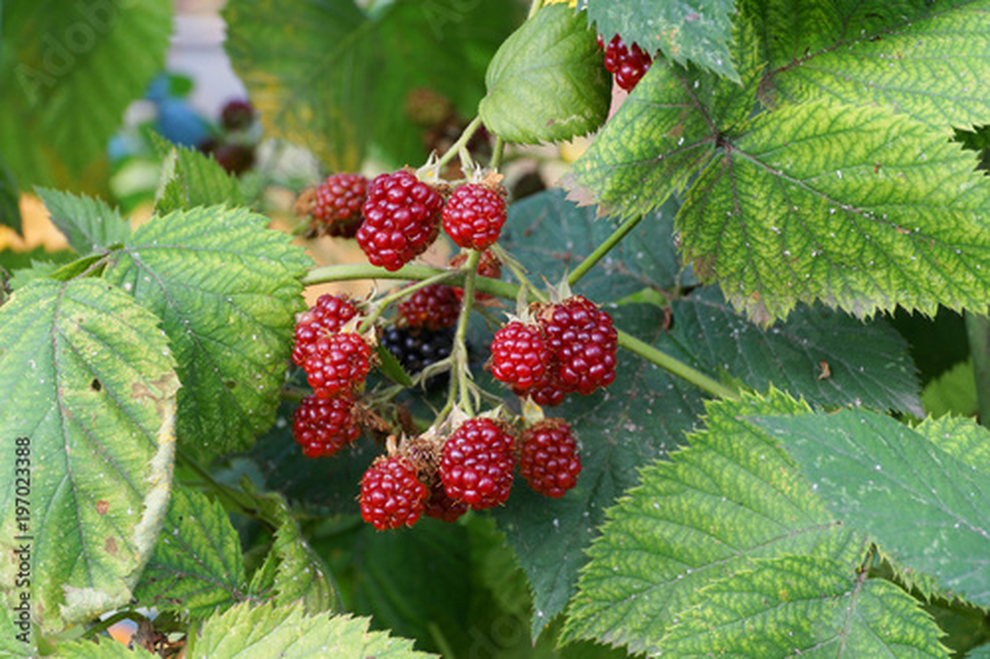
- the dark ripe blackberry seen at [418, 349] z-depth: 34.1 cm
- the green leaf seen at [606, 468] z-depth: 32.3 cm
- the cluster of blackberries seen at [468, 471] z-depth: 28.7 cm
- the red unripe blackberry seen at [398, 220] z-depth: 29.0 cm
- required jaw opening for the red unripe blackberry seen at [398, 220]: 1.6 cm
